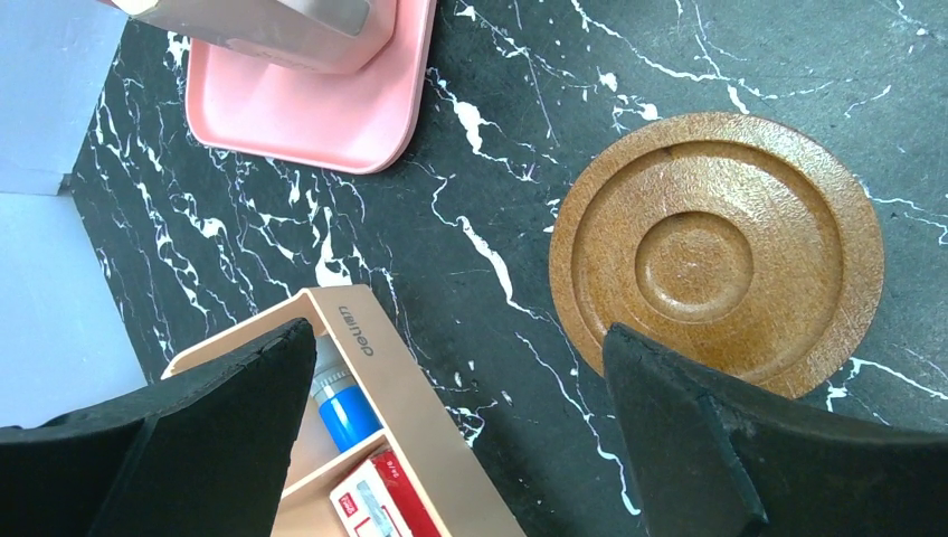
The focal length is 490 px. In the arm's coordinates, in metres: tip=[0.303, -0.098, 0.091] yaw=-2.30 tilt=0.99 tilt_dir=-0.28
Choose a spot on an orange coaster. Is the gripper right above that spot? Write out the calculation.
Orange coaster: at (716, 248)
Spot straight below the gripper: (556, 309)
Offset right in the image ~ 0.064 m
Offset up in the image ~ 0.026 m
Image right, in the arm's axes = (cos(yaw), sin(yaw)) = (cos(-2.30), sin(-2.30)) = (-0.666, -0.746)
Image up, in the arm's axes = (-sin(yaw), cos(yaw)) = (0.746, -0.666)
Move = offset right * image right + offset up * image up = 0.064 * (-0.666, -0.746) + 0.026 * (0.746, -0.666) = (-0.023, -0.065) m
Goal = tip + move = (0.303, -0.098) + (-0.023, -0.065) = (0.280, -0.163) m
Distance to move = sqrt((-0.023)**2 + (-0.065)**2) = 0.069 m
Lined up (within 0.02 m)? 0.069 >= 0.02, so no
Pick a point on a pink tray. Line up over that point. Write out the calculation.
Pink tray: at (318, 120)
Spot straight below the gripper: (556, 309)
Offset right in the image ~ -0.152 m
Offset up in the image ~ 0.106 m
Image right, in the arm's axes = (cos(yaw), sin(yaw)) = (cos(-2.30), sin(-2.30)) = (-0.666, -0.746)
Image up, in the arm's axes = (-sin(yaw), cos(yaw)) = (0.746, -0.666)
Move = offset right * image right + offset up * image up = -0.152 * (-0.666, -0.746) + 0.106 * (0.746, -0.666) = (0.180, 0.043) m
Goal = tip + move = (0.303, -0.098) + (0.180, 0.043) = (0.483, -0.055) m
Distance to move = sqrt(0.180**2 + 0.043**2) = 0.185 m
Lined up before the move (within 0.02 m)? 0.185 >= 0.02, so no
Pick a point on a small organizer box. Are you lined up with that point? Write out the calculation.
Small organizer box: at (465, 506)
Spot straight below the gripper: (556, 309)
Offset right in the image ~ -0.033 m
Offset up in the image ~ -0.088 m
Image right, in the arm's axes = (cos(yaw), sin(yaw)) = (cos(-2.30), sin(-2.30)) = (-0.666, -0.746)
Image up, in the arm's axes = (-sin(yaw), cos(yaw)) = (0.746, -0.666)
Move = offset right * image right + offset up * image up = -0.033 * (-0.666, -0.746) + (-0.088) * (0.746, -0.666) = (-0.044, 0.083) m
Goal = tip + move = (0.303, -0.098) + (-0.044, 0.083) = (0.259, -0.015) m
Distance to move = sqrt((-0.044)**2 + 0.083**2) = 0.094 m
Lined up (within 0.02 m)? 0.094 >= 0.02, so no
